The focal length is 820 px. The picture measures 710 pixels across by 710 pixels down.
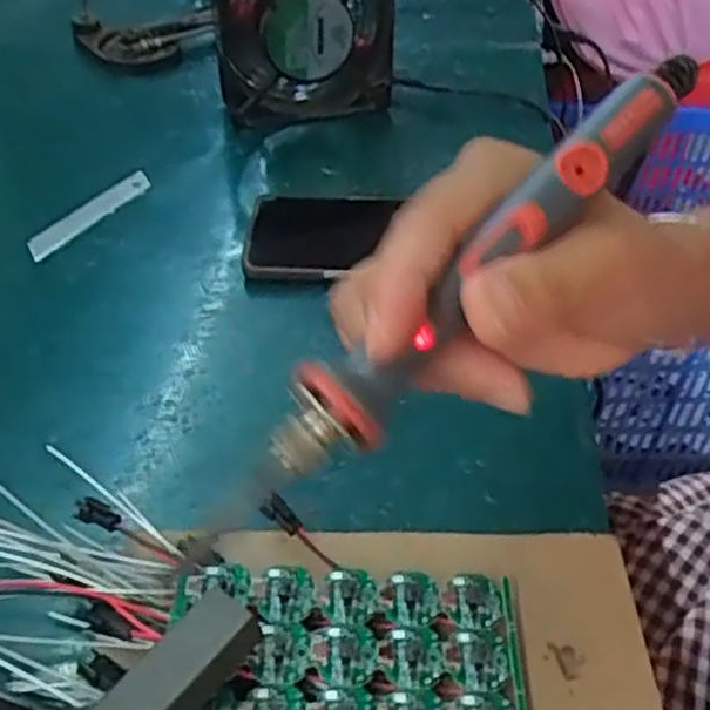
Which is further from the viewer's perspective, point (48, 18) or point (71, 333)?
point (48, 18)

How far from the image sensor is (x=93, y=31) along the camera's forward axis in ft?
2.222

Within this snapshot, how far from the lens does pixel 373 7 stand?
0.563 m

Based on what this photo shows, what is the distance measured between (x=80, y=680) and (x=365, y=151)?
1.269 feet

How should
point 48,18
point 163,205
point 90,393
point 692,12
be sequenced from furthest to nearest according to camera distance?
point 692,12 > point 48,18 > point 163,205 > point 90,393

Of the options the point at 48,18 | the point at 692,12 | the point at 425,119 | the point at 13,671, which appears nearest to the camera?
the point at 13,671

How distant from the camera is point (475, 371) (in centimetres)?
22.5

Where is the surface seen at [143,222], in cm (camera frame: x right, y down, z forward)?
(-13.0, -8.1, 50.8)

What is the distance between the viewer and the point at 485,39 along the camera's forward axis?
0.712 metres

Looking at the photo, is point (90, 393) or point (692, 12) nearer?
point (90, 393)

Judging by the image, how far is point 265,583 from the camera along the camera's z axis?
29.5 centimetres

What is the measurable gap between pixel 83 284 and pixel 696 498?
0.382 metres

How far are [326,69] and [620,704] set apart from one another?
0.454 metres

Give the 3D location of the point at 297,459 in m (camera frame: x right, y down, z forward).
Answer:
(-0.014, 0.026, 0.207)

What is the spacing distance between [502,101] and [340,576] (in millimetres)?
414

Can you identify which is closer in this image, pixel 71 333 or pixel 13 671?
pixel 13 671

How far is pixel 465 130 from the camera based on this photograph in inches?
22.42

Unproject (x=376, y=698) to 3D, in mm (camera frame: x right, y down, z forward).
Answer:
(7, 111, 269)

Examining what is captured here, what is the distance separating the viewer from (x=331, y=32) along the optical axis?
0.556m

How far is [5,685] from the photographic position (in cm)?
28.1

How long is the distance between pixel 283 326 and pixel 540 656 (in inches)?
8.27

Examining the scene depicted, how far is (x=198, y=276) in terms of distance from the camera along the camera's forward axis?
46.5 cm

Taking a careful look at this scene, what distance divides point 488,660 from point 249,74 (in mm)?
474
